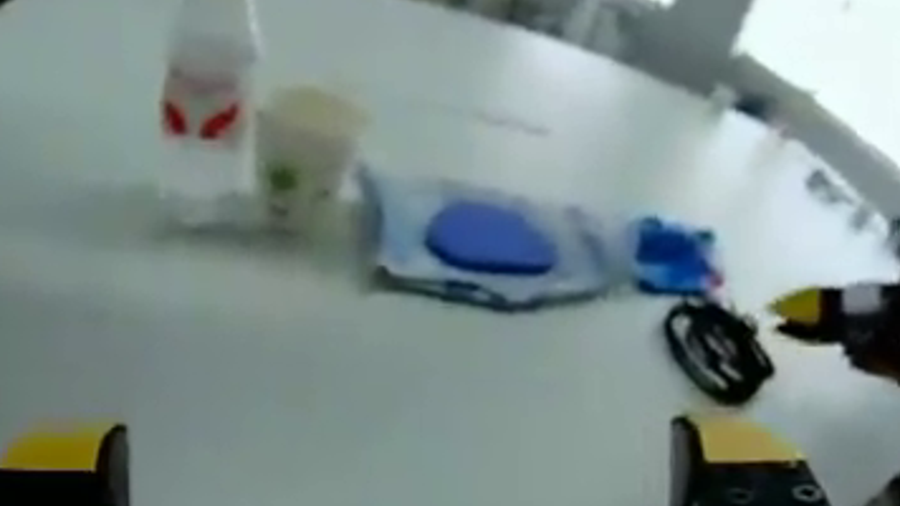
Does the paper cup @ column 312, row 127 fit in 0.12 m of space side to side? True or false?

True.

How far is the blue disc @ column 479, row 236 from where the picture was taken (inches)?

Roughly 15.5 in from the viewpoint.

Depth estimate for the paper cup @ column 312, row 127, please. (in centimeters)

30.8 cm or so.

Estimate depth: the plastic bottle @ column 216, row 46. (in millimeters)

Its depth is about 269 mm.

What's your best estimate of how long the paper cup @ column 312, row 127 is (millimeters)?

94 mm or so.

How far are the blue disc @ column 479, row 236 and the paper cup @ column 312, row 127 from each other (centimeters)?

Approximately 15.7 cm.

